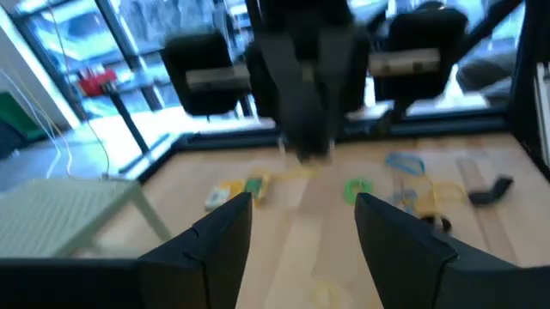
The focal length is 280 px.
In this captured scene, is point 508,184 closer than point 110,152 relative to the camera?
Yes

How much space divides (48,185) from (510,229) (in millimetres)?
584

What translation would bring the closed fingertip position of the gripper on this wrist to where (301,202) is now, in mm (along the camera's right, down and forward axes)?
(28, 55, 341)

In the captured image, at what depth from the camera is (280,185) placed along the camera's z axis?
50.2 cm

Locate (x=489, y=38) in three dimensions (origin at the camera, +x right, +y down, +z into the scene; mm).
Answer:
(303, -170, 393)

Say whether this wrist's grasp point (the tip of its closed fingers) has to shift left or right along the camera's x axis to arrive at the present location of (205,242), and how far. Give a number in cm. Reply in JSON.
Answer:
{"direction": "left", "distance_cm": 2.7}

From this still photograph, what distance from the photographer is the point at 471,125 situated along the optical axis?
19.14 inches

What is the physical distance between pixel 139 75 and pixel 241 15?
1.206 metres

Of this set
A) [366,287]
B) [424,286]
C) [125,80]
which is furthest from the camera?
[125,80]

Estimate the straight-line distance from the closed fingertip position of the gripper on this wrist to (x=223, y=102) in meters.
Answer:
0.128

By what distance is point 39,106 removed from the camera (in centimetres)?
409.6

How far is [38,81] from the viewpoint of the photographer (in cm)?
403.5

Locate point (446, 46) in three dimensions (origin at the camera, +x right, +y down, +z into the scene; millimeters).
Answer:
(106, -69, 172)

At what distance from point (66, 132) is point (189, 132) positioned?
15.176 ft

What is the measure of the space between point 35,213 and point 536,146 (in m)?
0.678

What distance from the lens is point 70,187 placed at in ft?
1.148

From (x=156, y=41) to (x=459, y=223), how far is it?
395.0cm

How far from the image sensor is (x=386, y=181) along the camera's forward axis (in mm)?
441

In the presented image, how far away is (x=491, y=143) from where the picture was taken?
45.5 cm

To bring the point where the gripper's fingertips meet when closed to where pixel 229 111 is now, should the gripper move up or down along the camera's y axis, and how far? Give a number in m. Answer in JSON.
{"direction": "up", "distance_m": 0.055}

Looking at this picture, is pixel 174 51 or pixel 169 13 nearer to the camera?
pixel 174 51

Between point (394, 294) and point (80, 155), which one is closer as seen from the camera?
point (394, 294)

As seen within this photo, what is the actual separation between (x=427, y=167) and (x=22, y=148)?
531.6 centimetres

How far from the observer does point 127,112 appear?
2.777 meters

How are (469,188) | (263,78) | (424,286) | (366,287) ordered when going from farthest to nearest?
1. (469,188)
2. (366,287)
3. (263,78)
4. (424,286)

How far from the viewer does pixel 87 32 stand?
12.059 ft

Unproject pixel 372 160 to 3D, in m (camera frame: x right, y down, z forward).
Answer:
(0.171, 0.005, 0.499)
